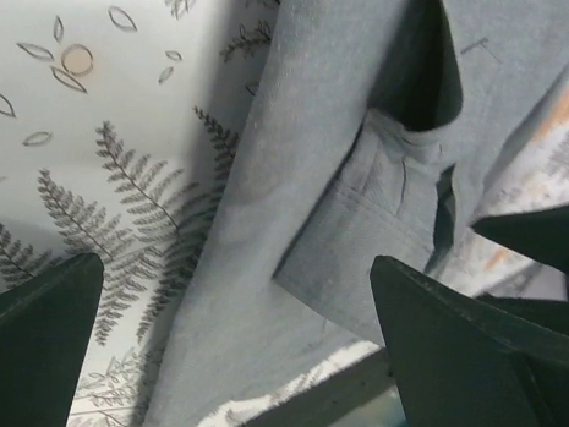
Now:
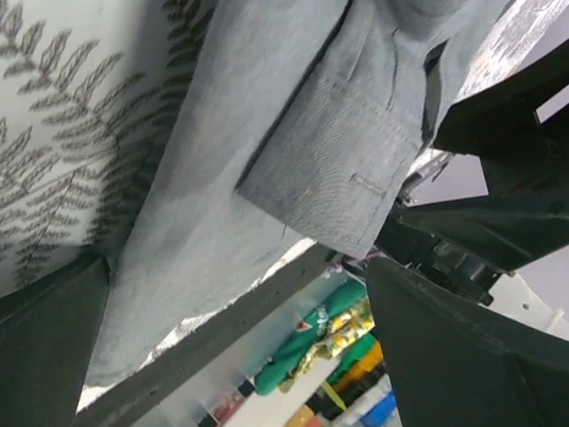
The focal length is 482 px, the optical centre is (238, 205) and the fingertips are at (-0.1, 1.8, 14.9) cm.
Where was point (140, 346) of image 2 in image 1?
[188, 412]
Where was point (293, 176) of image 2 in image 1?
[318, 268]
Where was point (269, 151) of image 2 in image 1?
[299, 247]
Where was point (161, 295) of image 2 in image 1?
[207, 364]
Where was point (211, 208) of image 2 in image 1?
[250, 290]
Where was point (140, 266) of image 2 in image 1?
[188, 329]
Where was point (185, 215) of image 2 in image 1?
[226, 291]
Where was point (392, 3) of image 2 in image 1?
[393, 136]
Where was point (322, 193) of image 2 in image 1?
[343, 283]
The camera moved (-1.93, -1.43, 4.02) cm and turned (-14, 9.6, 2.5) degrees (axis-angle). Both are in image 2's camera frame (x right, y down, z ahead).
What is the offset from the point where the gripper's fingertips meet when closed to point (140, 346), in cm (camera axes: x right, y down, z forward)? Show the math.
Same point in image 1: (188, 412)
Lens distortion: small
Without the rotation = (188, 412) rotated by (14, -9.6, -2.5) degrees = (117, 291)
Shift in y = 291 - 346 = -55 px
Pixels from centre = 291 - 205 = 86 px
Depth = (focal length * move down - pixels from centre * move ahead) / shift = (482 * (-1.43) - 86 * 4.02) / (-55) = (-689.26 - 345.72) / (-55) = -1034.98 / (-55) = 18.8 cm
Right of the camera = (x - centre x) * depth / focal length = (140 - 238) * 18.8 / 482 = -3.8 cm
Down from the camera = (y - centre y) * depth / focal length = (346 - 205) * 18.8 / 482 = 5.5 cm
From the fingertips = (right, down, depth) - fingertips = (-3.8, 5.5, 18.8) - (-0.1, 1.8, 14.9) = (-3.7, 3.7, 3.9) cm
Would the fingertips close on that exact spot? no
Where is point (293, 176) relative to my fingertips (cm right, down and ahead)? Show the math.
Same point in image 1: (318, 268)
Lens distortion: small
Without the rotation = (318, 268) rotated by (14, -9.6, -2.5) degrees = (236, 148)
Shift in x = 236 - 293 = -57 px
Pixels from centre = 236 - 238 = -2 px
Depth = (focal length * move right - pixels from centre * move ahead) / shift = (482 * (-1.93) - (-2) * 4.02) / (-57) = (-930.26 - (-8.04)) / (-57) = -922.22 / (-57) = 16.2 cm
Right of the camera = (x - centre x) * depth / focal length = (293 - 238) * 16.2 / 482 = 1.8 cm
Down from the camera = (y - centre y) * depth / focal length = (176 - 205) * 16.2 / 482 = -1.0 cm
From the fingertips = (right, down, depth) - fingertips = (1.8, -1.0, 16.2) - (-0.1, 1.8, 14.9) = (1.9, -2.8, 1.3) cm
Would the fingertips close on that exact spot? no
